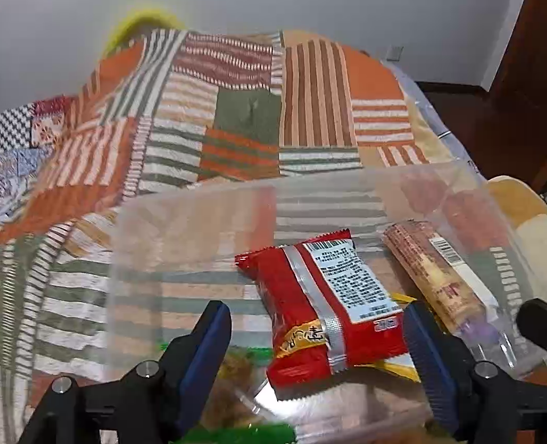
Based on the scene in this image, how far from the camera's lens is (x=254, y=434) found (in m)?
0.112

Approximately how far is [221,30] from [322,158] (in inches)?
43.31

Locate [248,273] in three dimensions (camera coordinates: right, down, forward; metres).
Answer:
(-0.019, 0.038, 0.235)

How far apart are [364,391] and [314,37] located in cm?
65.7

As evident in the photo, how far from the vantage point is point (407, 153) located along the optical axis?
453 mm

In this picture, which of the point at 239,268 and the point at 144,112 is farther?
the point at 144,112

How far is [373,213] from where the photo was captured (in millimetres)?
241

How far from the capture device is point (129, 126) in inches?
15.43

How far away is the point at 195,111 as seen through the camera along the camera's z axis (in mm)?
432

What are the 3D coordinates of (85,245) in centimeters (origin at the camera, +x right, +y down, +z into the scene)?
(-16.6, 1.9, 24.5)

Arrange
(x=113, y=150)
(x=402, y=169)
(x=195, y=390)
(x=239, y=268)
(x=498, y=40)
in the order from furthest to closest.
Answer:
(x=498, y=40), (x=113, y=150), (x=239, y=268), (x=402, y=169), (x=195, y=390)

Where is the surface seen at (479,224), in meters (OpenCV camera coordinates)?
(0.158, 0.002, 0.209)

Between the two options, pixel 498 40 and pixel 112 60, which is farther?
pixel 498 40

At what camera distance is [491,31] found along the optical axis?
1.422m

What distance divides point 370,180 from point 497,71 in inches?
87.08

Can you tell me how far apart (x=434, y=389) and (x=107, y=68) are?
2.344ft

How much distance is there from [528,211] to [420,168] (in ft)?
0.549

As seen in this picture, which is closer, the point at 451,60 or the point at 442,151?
the point at 442,151

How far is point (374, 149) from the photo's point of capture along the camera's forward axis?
47.7 cm

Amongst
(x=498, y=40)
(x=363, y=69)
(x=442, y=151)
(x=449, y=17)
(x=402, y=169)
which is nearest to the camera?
(x=402, y=169)

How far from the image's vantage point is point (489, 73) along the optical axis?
5.446 feet

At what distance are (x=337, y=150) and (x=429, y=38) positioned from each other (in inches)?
61.32

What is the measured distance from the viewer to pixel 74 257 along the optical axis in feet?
0.766
